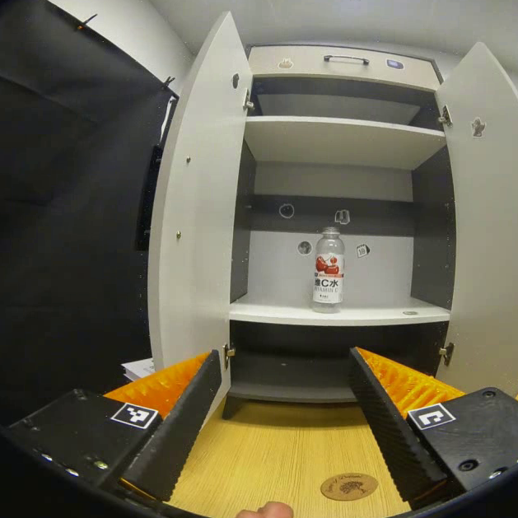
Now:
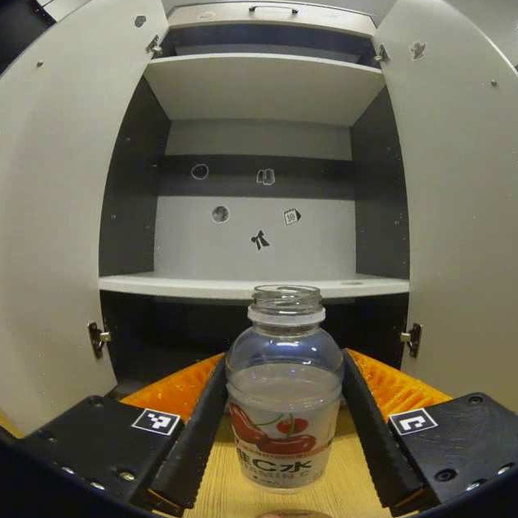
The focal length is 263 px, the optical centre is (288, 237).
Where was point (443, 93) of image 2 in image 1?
[490, 177]
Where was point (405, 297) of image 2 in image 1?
[446, 324]
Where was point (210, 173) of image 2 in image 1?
[295, 212]
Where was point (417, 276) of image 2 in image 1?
[456, 306]
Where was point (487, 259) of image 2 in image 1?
[499, 308]
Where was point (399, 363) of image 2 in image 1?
[434, 371]
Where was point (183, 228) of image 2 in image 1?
[272, 259]
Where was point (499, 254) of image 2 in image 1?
[506, 306]
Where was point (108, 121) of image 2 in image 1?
[227, 187]
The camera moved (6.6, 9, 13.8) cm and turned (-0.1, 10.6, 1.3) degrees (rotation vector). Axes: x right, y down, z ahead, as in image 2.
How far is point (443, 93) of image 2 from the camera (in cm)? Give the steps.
Match in image 1: (490, 177)
Lens distortion: too large to triangulate
Depth ≈ 24.6 cm
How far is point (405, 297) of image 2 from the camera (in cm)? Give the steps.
Match in image 1: (446, 324)
Lens distortion: too large to triangulate
Depth ≈ 35.6 cm
